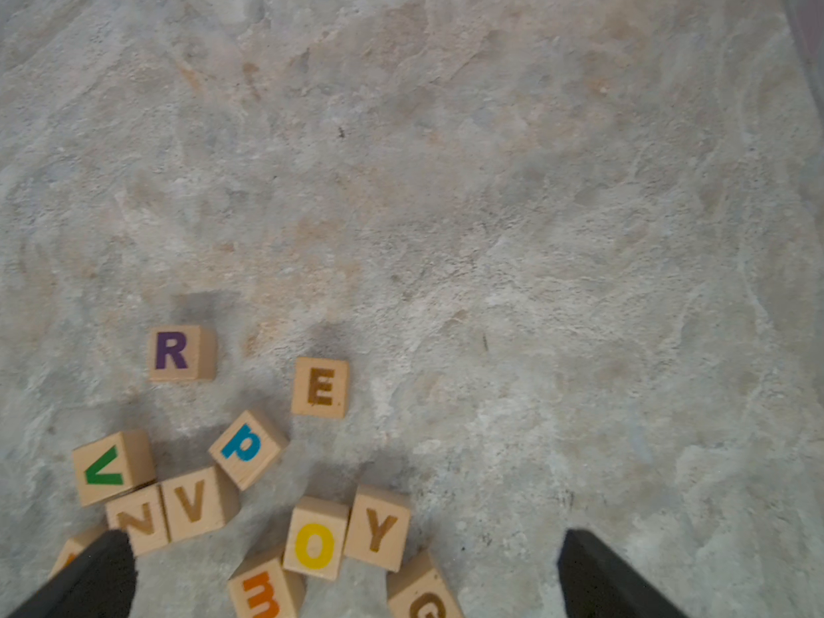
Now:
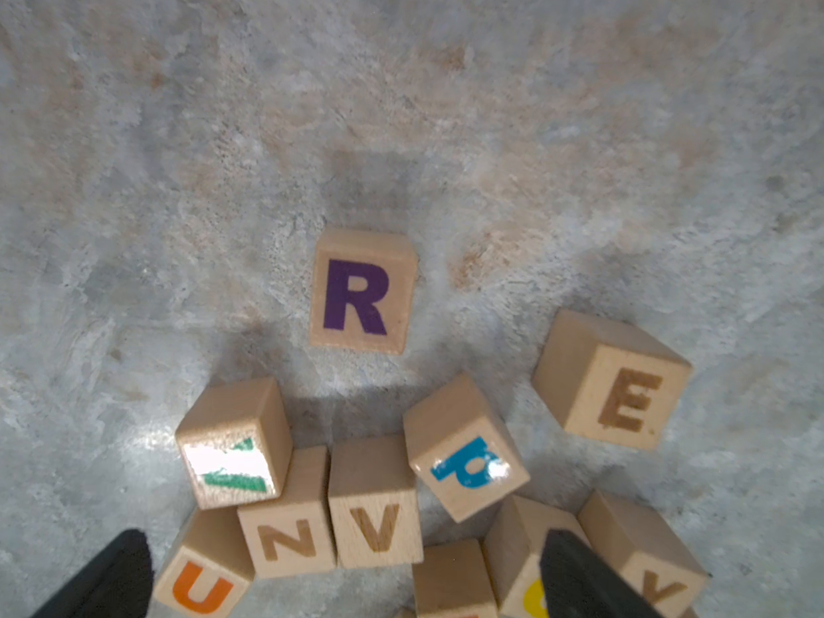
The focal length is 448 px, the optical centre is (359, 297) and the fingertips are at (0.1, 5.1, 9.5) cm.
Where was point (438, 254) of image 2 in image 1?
[234, 339]
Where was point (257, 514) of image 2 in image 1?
[117, 503]
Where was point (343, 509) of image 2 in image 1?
[170, 489]
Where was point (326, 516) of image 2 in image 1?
[160, 497]
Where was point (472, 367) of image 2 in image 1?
[263, 404]
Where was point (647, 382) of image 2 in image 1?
[327, 374]
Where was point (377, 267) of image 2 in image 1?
[181, 333]
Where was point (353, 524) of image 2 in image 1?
[177, 501]
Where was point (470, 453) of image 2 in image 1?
[241, 436]
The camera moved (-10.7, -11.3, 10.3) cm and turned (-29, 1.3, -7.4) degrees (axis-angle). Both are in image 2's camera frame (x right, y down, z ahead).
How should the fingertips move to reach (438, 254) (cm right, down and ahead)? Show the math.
Match in image 1: (234, 339)
Lens distortion: small
Corrected for the turn = (234, 339) rotated by (29, -1.3, 7.4) degrees = (221, 81)
Parallax in x = 221 - 438 = -217 px
Pixels from centre = 221 - 359 = -138 px
Depth = (focal length × move right - pixels from centre × move ahead) / parallax = (448 × (-10.7) - (-138) × 10.3) / (-217) = (-4793.6 - (-1421.4)) / (-217) = -3372.2 / (-217) = 15.5 cm
Right of the camera = (x - centre x) × depth / focal length = (438 - 359) × 15.5 / 448 = 2.7 cm
Down from the camera = (y - centre y) × depth / focal length = (254 - 297) × 15.5 / 448 = -1.5 cm
Offset = (right, down, depth) - fingertips = (2.7, -1.5, 15.5) - (0.1, 5.1, 9.5) = (2.6, -6.6, 6.0) cm
Between the fingers? no
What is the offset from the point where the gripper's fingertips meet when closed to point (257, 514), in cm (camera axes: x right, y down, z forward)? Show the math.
Match in image 1: (117, 503)
Lens distortion: small
Corrected for the turn = (117, 503) rotated by (29, -1.3, 7.4) degrees = (114, 234)
Parallax in y = 234 - 514 = -280 px
Pixels from centre = 234 - 297 = -63 px
Depth = (focal length × move down - pixels from centre × move ahead) / parallax = (448 × (-11.3) - (-63) × 10.3) / (-280) = (-5062.4 - (-648.9)) / (-280) = -4413.5 / (-280) = 15.8 cm
Right of the camera ≈ -3.6 cm
Down from the camera ≈ 7.1 cm
Offset = (right, down, depth) - fingertips = (-3.6, 7.1, 15.8) - (0.1, 5.1, 9.5) = (-3.7, 2.0, 6.3) cm
Between the fingers? no
